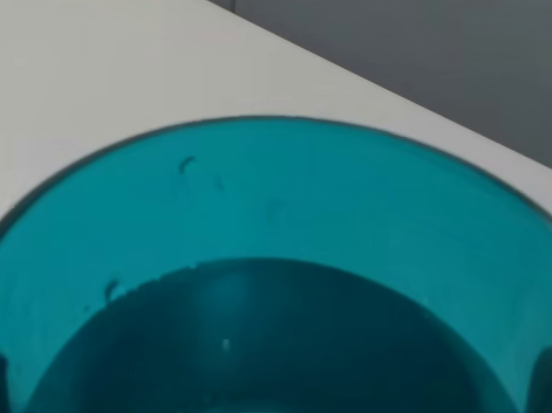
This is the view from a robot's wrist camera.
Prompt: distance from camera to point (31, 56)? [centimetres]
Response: 30.4 cm.

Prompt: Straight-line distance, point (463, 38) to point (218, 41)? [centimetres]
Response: 16.6 cm.

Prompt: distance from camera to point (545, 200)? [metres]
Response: 0.258 m.

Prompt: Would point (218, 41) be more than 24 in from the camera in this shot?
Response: No.

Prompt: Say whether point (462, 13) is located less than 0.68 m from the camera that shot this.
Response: Yes.

